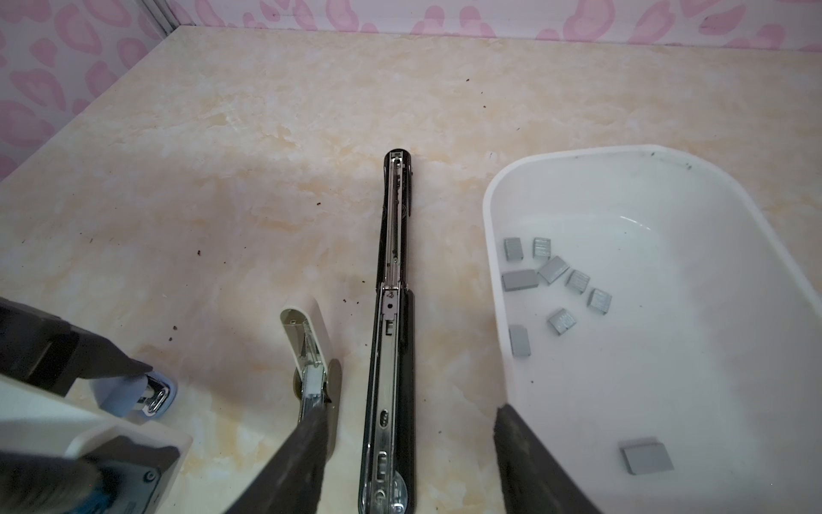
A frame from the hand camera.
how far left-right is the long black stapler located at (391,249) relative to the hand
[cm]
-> 1.2 cm left
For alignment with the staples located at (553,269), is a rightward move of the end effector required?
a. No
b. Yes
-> b
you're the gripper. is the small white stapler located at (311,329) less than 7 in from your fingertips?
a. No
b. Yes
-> b
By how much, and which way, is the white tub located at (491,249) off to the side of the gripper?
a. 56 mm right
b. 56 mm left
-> a
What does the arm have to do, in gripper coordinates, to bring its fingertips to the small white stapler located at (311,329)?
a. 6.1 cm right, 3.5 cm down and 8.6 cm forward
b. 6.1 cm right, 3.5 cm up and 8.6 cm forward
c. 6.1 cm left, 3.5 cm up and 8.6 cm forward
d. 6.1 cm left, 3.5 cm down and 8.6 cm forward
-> d
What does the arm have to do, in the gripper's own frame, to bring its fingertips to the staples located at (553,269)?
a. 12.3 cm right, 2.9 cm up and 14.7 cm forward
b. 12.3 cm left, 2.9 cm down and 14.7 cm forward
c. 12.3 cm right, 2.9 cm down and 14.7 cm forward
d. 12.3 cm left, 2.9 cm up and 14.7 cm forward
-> c
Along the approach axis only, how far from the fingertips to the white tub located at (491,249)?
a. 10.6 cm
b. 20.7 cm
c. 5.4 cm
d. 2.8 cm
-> a
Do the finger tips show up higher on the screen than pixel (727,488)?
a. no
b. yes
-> b
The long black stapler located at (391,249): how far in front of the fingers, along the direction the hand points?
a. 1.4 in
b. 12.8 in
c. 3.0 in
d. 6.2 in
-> d
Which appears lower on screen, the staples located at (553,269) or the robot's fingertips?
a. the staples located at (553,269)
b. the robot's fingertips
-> b
